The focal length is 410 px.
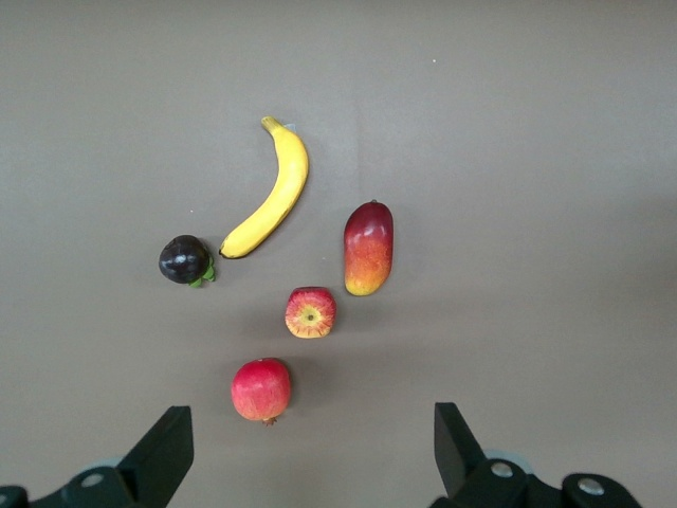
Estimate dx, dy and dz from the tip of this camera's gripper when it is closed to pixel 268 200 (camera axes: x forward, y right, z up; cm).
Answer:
(36.0, -8.4, 13.6)

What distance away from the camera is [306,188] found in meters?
0.549

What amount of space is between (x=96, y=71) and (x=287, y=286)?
0.373m

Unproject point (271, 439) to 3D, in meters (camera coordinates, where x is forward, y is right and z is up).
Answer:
(0.587, -0.101, -0.260)

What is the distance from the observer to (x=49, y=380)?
571 millimetres

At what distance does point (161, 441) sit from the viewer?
4.89 inches

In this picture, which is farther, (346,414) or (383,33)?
(346,414)

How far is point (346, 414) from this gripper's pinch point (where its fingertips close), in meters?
0.450

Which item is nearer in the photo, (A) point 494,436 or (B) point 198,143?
(B) point 198,143

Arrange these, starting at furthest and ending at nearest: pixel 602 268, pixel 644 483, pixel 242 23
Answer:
pixel 644 483
pixel 602 268
pixel 242 23

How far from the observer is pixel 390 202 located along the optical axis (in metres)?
0.552

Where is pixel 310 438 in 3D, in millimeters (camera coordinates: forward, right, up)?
(587, -45, -259)

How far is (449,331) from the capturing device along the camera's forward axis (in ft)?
1.876

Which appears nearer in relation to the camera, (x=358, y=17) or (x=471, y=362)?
(x=358, y=17)

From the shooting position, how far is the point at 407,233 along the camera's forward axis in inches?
21.92

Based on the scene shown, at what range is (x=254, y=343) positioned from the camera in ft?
1.873

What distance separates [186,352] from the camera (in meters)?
0.571

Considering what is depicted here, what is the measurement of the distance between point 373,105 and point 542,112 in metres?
0.224

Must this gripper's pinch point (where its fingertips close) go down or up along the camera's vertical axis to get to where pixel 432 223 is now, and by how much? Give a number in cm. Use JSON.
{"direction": "up", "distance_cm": 10.9}

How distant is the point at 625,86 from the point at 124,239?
2.299 ft

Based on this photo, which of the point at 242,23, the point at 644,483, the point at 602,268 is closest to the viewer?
the point at 242,23

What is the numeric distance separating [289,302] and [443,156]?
280mm

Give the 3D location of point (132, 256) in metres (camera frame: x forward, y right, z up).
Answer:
(0.555, -0.284, 0.003)

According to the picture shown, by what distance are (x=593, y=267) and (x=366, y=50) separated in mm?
426

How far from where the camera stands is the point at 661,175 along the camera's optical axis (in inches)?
21.74

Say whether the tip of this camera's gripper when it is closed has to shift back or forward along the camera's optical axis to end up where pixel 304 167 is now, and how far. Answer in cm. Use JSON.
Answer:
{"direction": "forward", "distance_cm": 35.6}

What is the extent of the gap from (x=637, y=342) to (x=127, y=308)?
0.718 meters
